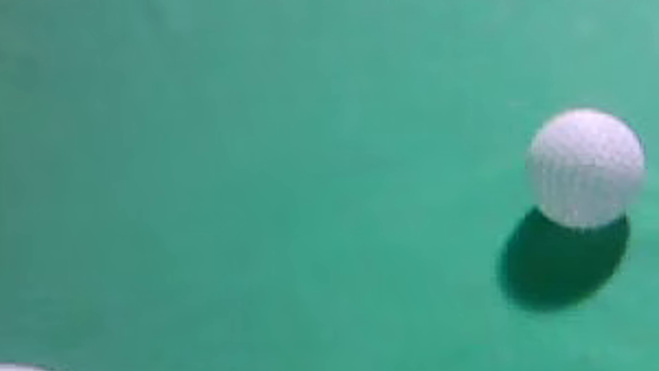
Operator: To sit in the horizontal centre of the image, should the white dimpled golf ball move right or left?
Robot: left
Operator: width of the white dimpled golf ball more than 1.5 cm?
Robot: yes
